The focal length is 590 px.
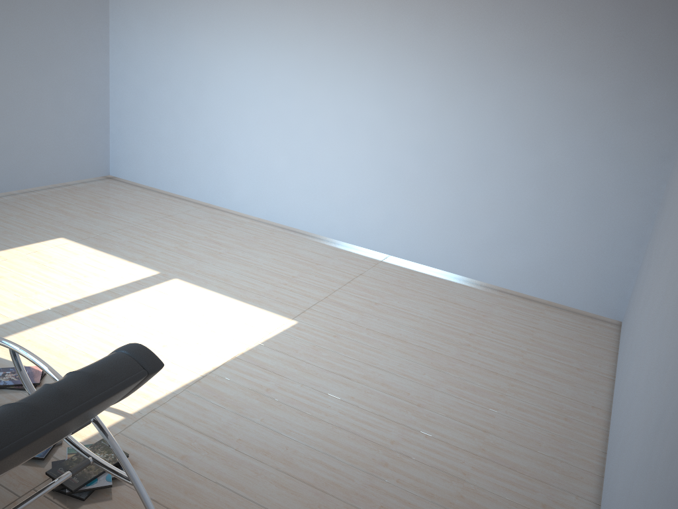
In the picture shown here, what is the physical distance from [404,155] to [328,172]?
2.87 ft

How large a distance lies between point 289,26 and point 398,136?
163 cm

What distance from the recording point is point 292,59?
6.10 metres

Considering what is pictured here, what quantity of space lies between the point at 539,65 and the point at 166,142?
437 cm

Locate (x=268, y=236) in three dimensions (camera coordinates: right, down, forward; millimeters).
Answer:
(-760, -189, 6331)

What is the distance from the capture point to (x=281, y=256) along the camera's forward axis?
5831mm

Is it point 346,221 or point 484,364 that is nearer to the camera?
point 484,364

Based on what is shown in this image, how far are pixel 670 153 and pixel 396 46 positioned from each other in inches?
101

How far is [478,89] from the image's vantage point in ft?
17.5

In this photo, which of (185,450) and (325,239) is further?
(325,239)

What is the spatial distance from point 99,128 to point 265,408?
5.33m

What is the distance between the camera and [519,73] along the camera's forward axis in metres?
5.14

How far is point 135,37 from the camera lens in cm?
697

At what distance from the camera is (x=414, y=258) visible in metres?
6.03

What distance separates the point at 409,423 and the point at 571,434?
39.9 inches

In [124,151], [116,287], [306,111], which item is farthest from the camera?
[124,151]

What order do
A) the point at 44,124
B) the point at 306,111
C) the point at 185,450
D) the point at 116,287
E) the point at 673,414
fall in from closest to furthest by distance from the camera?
the point at 673,414, the point at 185,450, the point at 116,287, the point at 306,111, the point at 44,124

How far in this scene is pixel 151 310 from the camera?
4.39 m

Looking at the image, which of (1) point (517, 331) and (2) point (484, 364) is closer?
(2) point (484, 364)

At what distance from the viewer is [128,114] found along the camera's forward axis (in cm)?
731

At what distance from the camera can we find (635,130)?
4844mm

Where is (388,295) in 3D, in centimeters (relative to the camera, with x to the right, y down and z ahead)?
(45, 36, 525)

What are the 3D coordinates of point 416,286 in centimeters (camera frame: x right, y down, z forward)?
(73, 30, 553)
